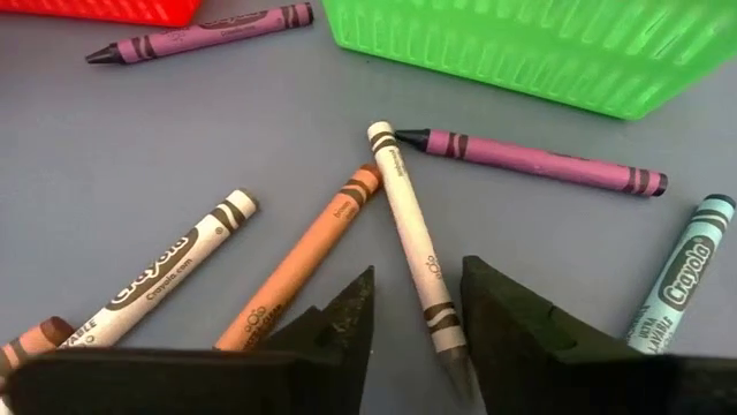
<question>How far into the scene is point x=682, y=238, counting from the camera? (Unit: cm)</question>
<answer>10.4 cm</answer>
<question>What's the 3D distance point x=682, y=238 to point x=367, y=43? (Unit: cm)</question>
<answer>11.6 cm</answer>
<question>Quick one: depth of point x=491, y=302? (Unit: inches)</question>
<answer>3.1 in</answer>
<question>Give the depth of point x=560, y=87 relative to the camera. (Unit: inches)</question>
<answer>4.9 in</answer>
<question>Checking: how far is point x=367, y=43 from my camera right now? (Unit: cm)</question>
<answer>13.3 cm</answer>
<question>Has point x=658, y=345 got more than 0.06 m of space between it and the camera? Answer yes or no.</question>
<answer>yes</answer>
